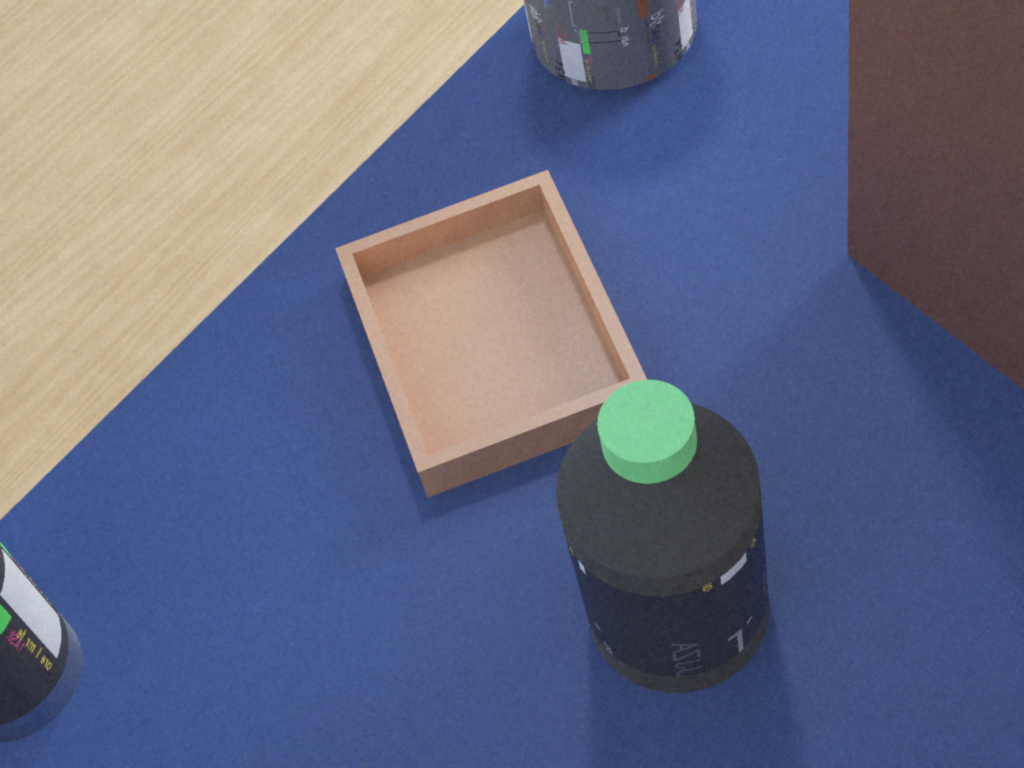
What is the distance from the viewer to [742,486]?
57.8cm

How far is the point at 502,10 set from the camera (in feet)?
6.619

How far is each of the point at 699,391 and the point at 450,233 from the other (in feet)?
0.431

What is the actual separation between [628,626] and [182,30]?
1603 millimetres

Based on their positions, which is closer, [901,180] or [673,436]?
[673,436]

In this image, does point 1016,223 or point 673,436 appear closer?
point 673,436

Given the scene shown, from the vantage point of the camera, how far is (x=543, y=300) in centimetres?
75.0

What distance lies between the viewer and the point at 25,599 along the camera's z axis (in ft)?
2.118

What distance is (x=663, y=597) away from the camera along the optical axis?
0.584 m

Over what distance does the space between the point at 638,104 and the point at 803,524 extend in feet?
0.734

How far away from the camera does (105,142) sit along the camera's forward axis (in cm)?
200.1

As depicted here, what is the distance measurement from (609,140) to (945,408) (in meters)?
0.198

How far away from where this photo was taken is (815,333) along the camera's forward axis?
2.378ft

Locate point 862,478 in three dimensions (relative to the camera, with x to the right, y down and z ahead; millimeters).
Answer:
(134, 36, 686)

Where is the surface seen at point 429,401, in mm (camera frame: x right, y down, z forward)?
(-34, 7, 732)

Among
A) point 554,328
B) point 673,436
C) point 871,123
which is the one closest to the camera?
point 673,436

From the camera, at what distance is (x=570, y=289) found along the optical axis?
2.465ft
